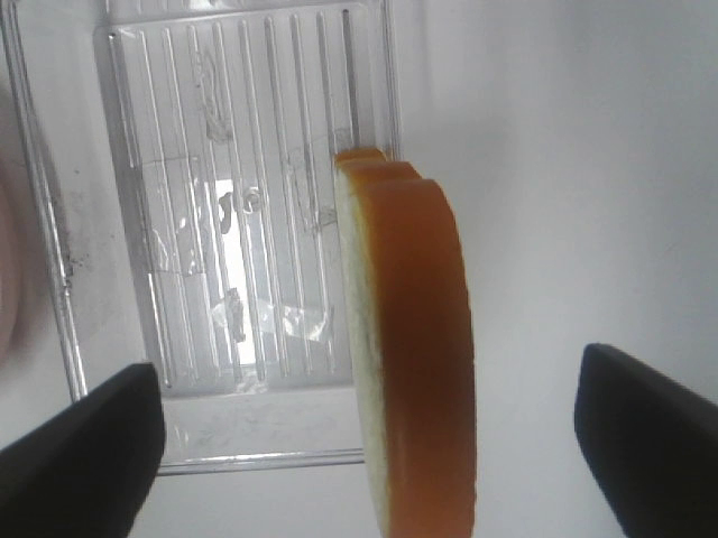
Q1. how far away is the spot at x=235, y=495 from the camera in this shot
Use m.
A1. About 0.273 metres.

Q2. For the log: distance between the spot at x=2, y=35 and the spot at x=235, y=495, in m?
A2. I get 0.229 metres.

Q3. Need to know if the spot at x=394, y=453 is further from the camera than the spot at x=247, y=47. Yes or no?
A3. no

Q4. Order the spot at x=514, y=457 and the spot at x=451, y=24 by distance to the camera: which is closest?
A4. The spot at x=451, y=24, it seems.

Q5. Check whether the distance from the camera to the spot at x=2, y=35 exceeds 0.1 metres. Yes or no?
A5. yes

